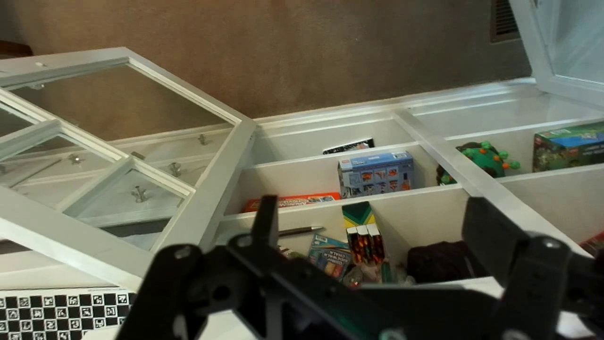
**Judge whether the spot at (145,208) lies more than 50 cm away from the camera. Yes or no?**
Yes

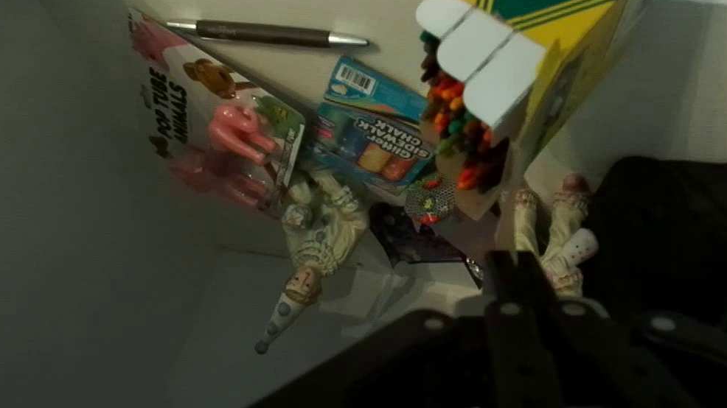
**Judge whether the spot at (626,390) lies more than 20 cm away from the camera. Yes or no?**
No

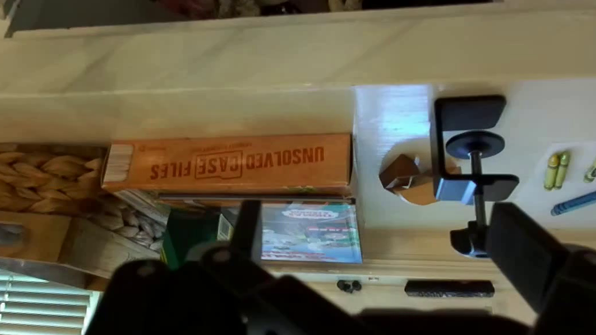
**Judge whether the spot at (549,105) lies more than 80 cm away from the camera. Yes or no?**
No

